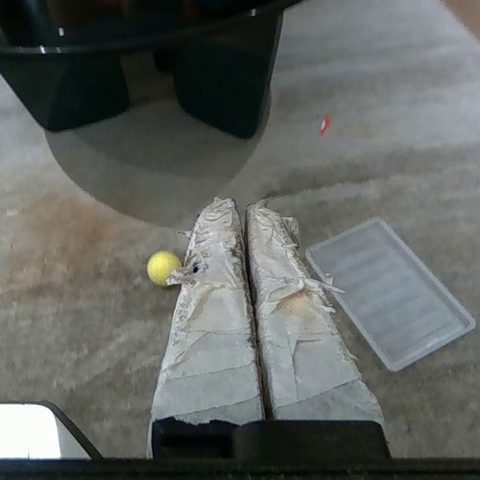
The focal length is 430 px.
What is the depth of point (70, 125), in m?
1.132
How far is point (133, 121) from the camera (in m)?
1.144
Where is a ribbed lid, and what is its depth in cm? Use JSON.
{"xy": [390, 293], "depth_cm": 80.1}
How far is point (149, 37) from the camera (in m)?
0.567
